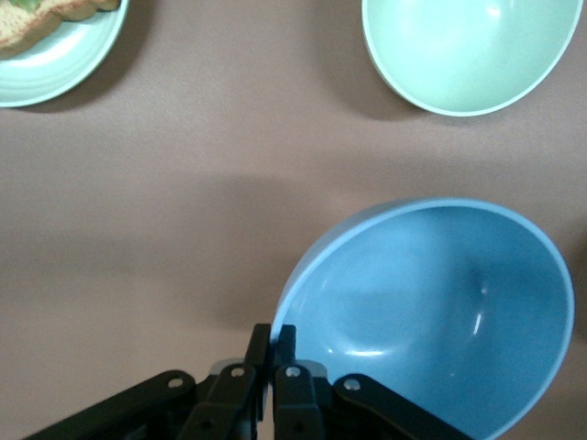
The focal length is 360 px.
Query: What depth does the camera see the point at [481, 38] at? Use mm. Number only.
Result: 259
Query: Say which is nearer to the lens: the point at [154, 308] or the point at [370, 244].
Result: point at [370, 244]
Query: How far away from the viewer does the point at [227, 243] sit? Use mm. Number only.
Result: 302
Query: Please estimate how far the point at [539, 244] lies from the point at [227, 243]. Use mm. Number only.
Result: 225
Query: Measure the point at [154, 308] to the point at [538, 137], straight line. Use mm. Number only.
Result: 357
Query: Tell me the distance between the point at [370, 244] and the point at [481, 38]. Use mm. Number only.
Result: 195
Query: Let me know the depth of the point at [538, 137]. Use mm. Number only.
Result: 289
